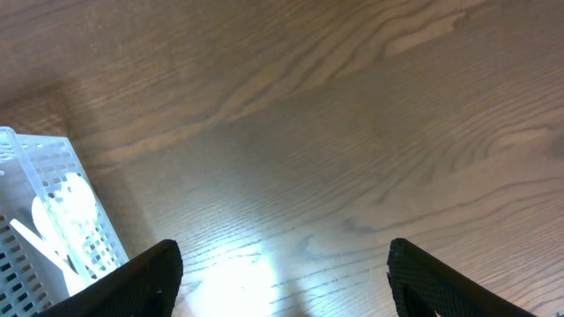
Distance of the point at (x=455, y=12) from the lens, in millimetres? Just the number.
370
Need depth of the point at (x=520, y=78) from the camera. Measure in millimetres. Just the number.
385
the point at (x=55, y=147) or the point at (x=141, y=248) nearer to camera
point at (x=55, y=147)
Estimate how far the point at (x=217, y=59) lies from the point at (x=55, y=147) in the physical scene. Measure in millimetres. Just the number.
211
